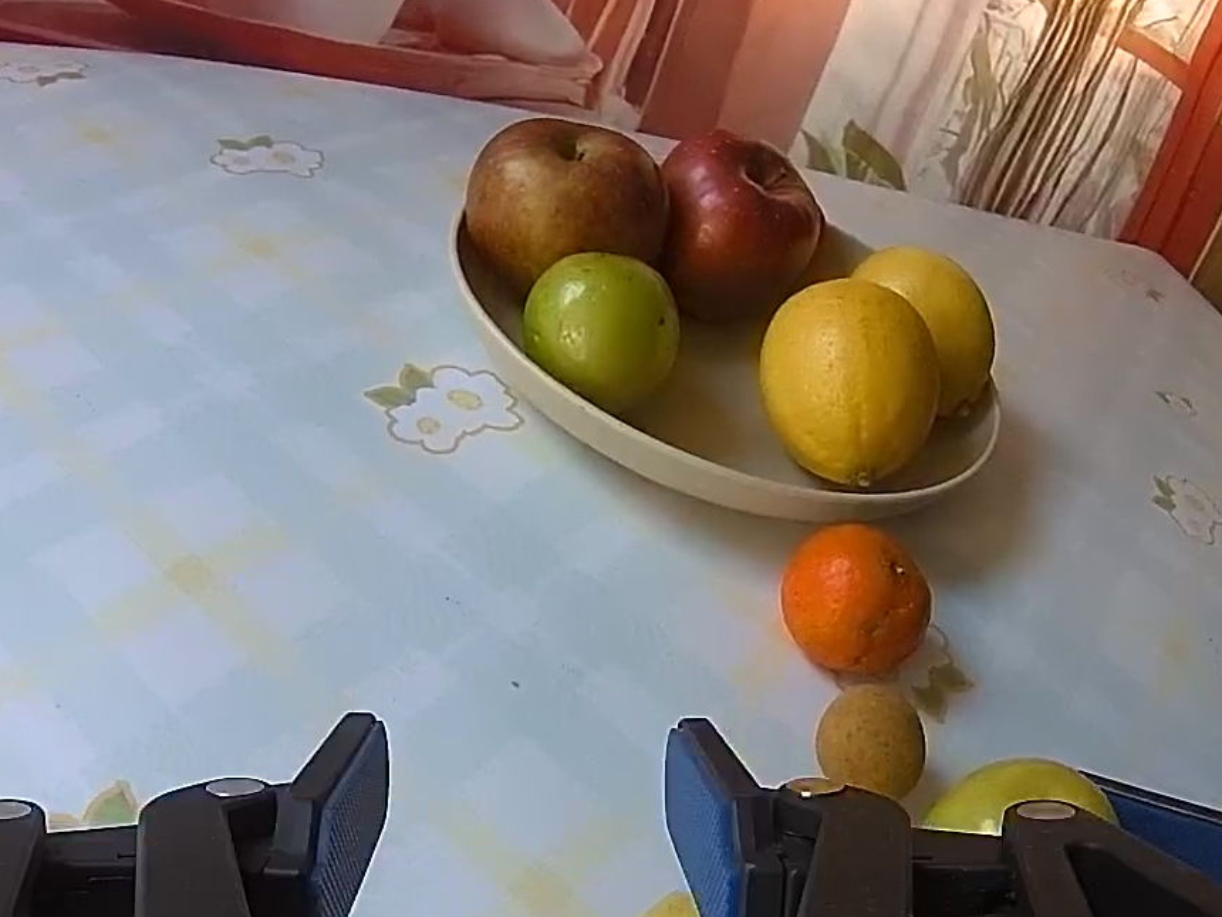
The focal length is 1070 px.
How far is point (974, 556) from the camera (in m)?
0.319
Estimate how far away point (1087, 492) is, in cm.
36.5
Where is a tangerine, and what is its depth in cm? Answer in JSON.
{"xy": [853, 594], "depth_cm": 25.2}
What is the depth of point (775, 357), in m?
0.309
